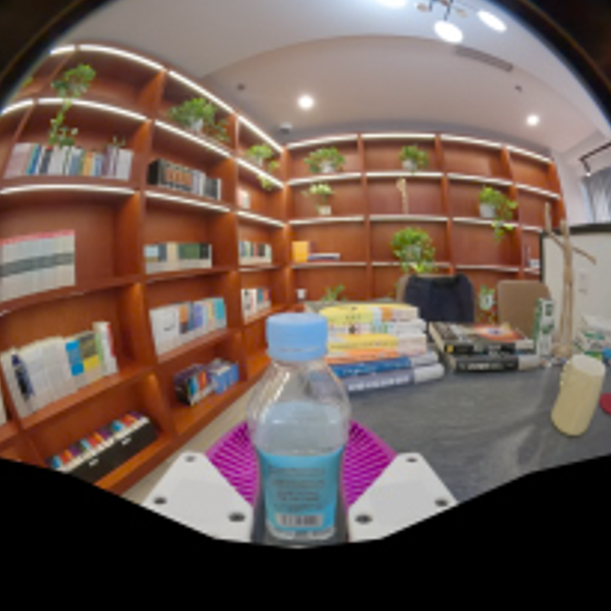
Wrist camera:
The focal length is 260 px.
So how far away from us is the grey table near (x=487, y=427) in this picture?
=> 23cm.
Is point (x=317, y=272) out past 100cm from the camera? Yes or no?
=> Yes.
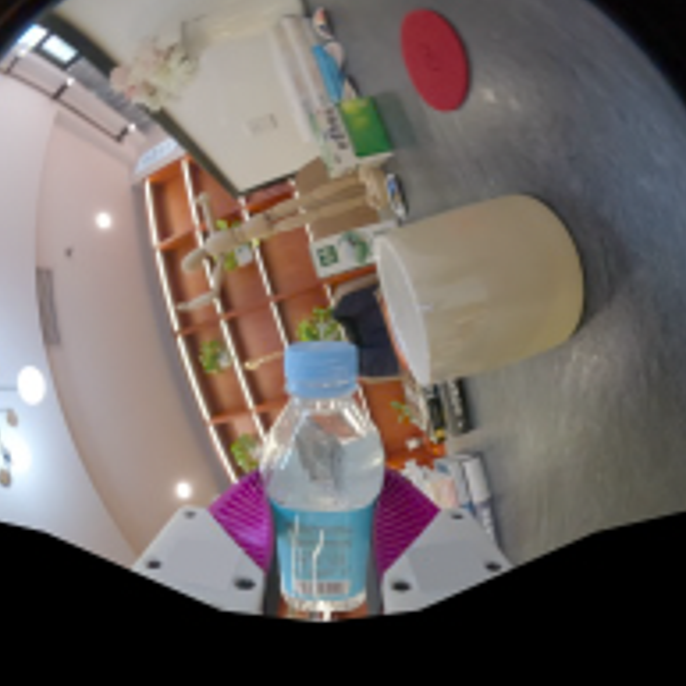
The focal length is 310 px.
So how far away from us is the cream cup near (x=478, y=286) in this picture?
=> 11cm.
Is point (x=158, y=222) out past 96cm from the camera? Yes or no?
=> Yes.
